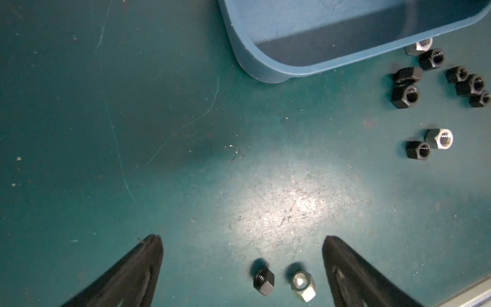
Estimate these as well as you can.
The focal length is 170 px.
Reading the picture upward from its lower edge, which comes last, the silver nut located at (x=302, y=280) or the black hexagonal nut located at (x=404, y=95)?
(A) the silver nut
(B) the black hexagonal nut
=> (B)
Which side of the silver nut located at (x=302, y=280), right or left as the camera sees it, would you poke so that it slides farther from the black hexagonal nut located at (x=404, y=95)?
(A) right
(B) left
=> (A)
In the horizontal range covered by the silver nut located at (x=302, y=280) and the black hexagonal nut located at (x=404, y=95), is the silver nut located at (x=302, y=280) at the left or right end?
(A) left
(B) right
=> (A)
